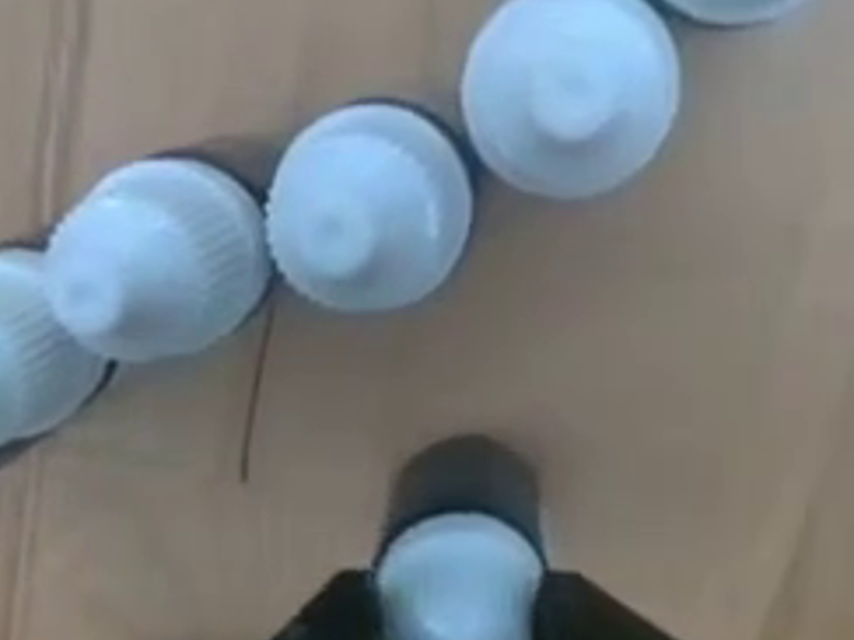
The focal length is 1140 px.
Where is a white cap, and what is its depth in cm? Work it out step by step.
Pixel: (572, 92)
Endpoints: (463, 87), (677, 87)
Span in pixels = 677 - 463 = 214 px
Actual span: about 1.6 cm
Depth = focal length * actual span / span in pixels = 1140 * 1.6 / 214 = 8.5 cm
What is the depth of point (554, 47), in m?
0.084
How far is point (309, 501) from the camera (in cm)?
14.2
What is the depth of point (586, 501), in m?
0.137
